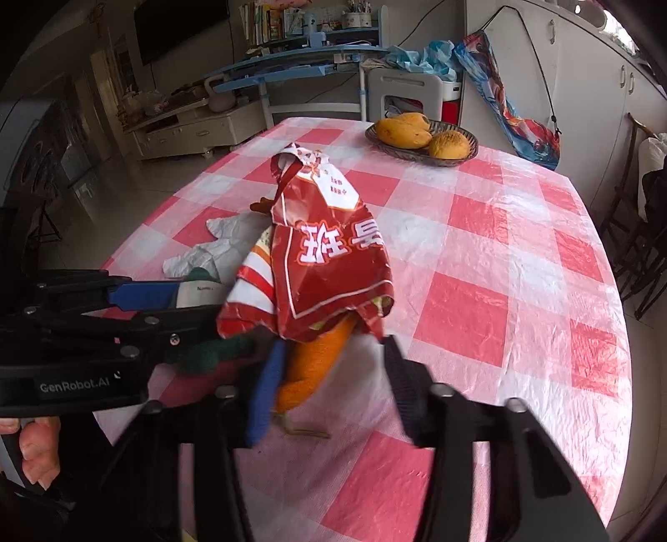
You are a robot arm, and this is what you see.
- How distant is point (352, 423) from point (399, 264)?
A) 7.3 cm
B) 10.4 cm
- B) 10.4 cm
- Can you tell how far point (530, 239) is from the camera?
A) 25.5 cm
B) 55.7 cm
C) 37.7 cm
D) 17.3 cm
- D) 17.3 cm
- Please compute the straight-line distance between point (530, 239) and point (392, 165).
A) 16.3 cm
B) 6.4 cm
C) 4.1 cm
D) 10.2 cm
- A) 16.3 cm
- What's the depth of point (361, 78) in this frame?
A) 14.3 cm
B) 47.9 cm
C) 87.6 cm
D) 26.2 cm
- C) 87.6 cm
